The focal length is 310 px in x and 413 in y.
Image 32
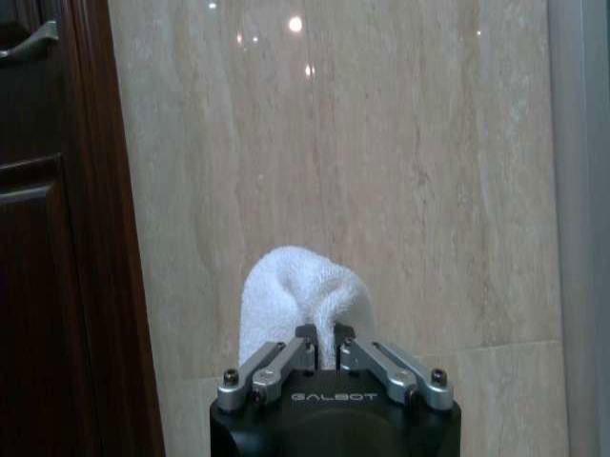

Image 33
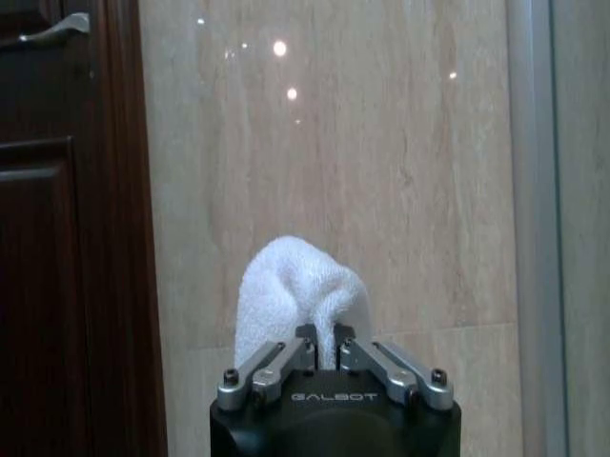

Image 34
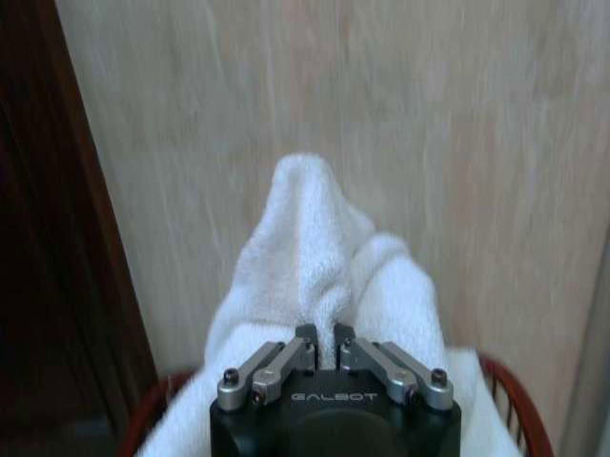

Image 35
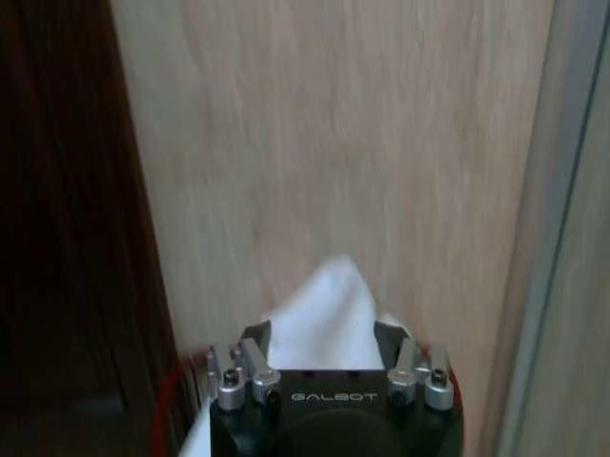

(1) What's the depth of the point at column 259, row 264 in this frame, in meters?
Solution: about 0.446 m
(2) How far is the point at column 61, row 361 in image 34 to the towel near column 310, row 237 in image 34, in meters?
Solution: about 0.562 m
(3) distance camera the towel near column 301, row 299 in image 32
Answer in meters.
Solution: about 0.208 m
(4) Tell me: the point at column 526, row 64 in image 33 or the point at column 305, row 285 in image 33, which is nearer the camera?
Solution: the point at column 305, row 285 in image 33
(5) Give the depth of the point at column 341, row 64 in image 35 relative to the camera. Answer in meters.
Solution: about 0.371 m
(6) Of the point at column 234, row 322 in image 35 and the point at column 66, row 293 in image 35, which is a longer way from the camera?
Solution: the point at column 66, row 293 in image 35
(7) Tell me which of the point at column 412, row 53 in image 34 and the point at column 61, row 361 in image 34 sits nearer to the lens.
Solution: the point at column 412, row 53 in image 34
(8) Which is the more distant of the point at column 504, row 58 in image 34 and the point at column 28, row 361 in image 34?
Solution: the point at column 28, row 361 in image 34
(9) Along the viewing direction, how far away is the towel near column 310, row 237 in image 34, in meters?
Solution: about 0.231 m
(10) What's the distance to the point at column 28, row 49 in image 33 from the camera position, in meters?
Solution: about 0.533 m
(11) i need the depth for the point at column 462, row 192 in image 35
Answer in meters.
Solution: about 0.412 m
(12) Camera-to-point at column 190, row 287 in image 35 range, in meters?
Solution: about 0.457 m
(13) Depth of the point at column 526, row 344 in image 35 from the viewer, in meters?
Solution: about 0.420 m
